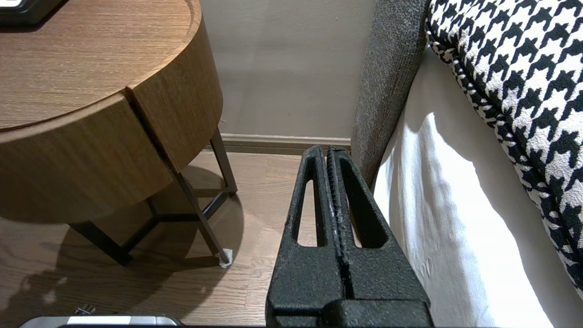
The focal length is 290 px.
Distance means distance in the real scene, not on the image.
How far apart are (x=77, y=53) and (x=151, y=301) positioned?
2.015 ft

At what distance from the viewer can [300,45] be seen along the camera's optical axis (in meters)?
0.622

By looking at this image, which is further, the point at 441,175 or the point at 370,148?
the point at 370,148

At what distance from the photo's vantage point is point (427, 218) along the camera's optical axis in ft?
0.978

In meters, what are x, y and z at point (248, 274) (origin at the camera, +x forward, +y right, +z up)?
(0.767, -0.116, -0.291)

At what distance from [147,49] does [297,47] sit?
0.342 metres

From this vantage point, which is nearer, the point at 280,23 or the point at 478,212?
the point at 478,212

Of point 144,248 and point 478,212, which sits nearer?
point 478,212

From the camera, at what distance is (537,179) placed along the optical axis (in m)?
0.189

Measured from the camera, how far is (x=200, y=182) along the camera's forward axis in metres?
0.949

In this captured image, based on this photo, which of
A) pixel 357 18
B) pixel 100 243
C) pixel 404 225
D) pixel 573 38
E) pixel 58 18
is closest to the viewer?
pixel 573 38

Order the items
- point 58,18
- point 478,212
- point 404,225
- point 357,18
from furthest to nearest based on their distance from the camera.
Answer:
point 357,18 → point 58,18 → point 404,225 → point 478,212

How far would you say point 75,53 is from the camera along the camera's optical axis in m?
0.359

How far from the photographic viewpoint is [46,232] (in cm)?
86.0

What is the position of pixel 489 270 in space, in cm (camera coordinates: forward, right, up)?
(22.1, 15.2, -8.2)

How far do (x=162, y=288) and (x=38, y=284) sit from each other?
332 millimetres

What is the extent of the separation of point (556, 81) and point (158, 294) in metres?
0.847

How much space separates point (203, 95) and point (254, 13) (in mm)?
289

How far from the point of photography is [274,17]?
1.922ft

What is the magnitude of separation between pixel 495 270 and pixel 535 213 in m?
0.051

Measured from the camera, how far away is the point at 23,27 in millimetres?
390

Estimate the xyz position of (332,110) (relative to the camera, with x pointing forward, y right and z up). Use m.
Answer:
(0.743, 0.102, 0.137)

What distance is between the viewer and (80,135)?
28.6 centimetres
